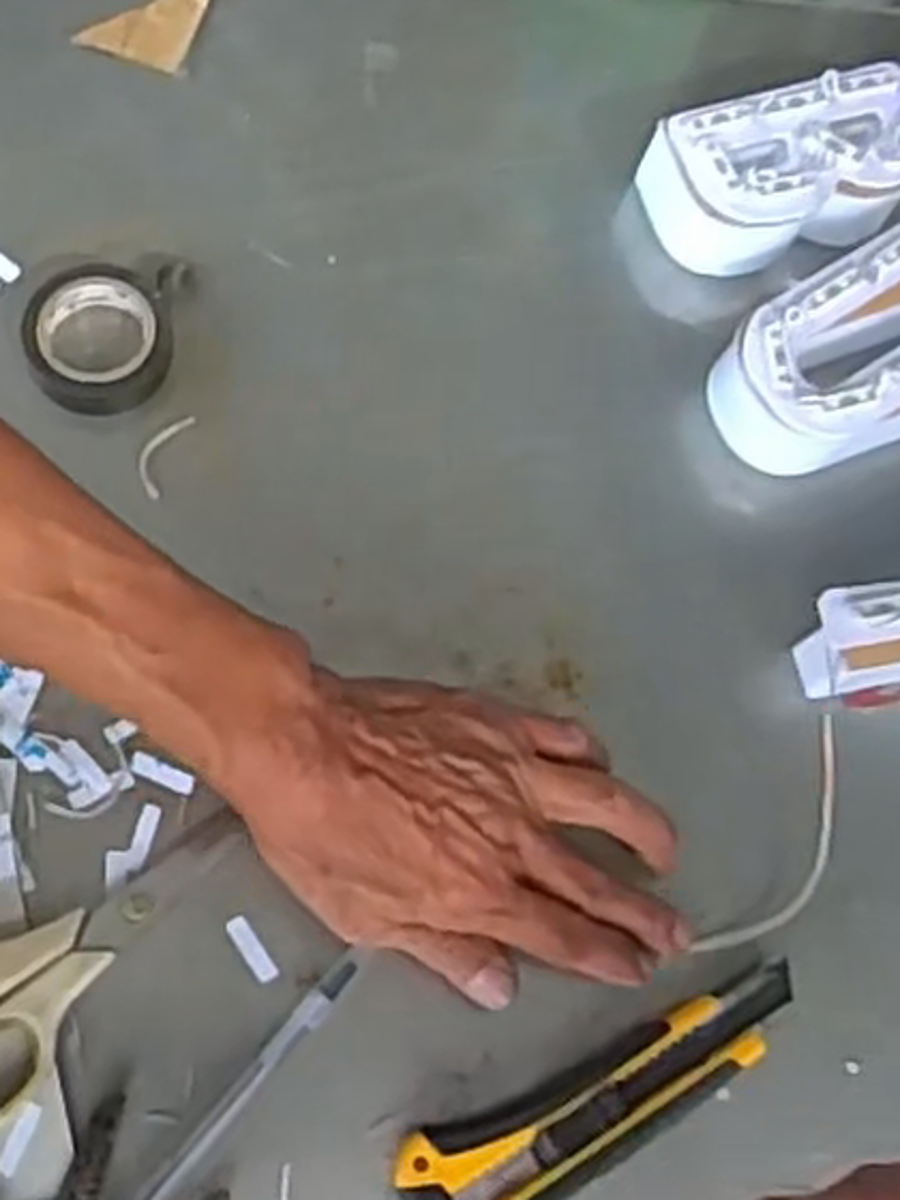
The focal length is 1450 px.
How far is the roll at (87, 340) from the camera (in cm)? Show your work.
Edges: (96, 264), (96, 415)
Physical size ≈ 6.3 cm
Size in the image = 415 - 264 = 151 px
Depth = focal length · physical size / size in the image = 1450 · 6.3 / 151 = 60.5 cm
